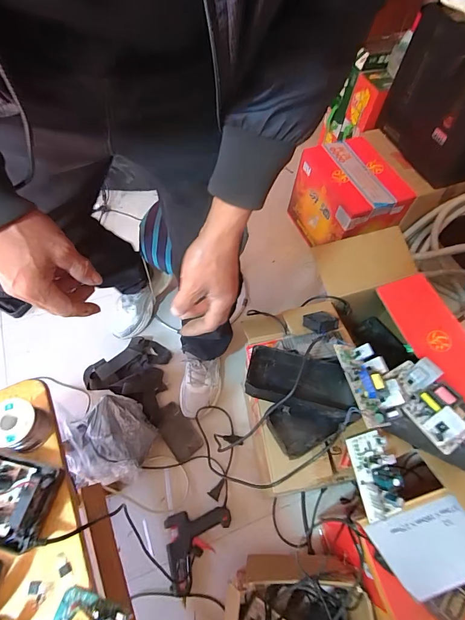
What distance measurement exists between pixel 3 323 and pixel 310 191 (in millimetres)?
1088

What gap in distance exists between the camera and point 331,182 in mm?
1066

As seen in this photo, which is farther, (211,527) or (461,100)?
(461,100)

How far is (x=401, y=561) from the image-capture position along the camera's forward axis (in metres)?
0.548

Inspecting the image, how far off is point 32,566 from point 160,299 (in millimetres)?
851

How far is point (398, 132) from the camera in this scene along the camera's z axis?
3.676 ft

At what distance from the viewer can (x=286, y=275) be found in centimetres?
120.3

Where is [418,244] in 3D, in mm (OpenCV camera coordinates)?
(638, -225, 1160)

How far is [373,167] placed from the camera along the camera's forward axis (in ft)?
3.628

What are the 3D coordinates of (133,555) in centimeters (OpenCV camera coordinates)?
(-22.8, 56.6, 77.8)

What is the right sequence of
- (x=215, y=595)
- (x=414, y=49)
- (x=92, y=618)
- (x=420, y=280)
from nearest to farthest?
(x=92, y=618) → (x=215, y=595) → (x=420, y=280) → (x=414, y=49)

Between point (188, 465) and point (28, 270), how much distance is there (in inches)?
28.73

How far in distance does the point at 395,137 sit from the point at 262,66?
3.568 ft

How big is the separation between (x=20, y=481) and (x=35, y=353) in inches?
29.04

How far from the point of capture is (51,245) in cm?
33.7

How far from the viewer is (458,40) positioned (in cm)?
86.7

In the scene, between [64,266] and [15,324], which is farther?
[15,324]

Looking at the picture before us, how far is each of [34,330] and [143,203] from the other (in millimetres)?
602

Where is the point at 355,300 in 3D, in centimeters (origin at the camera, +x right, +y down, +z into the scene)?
(33.8, -2.7, 92.8)

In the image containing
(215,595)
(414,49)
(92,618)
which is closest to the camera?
(92,618)

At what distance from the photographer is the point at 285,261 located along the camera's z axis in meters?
1.245

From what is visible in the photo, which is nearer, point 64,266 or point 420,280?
point 64,266

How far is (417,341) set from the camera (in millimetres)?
840
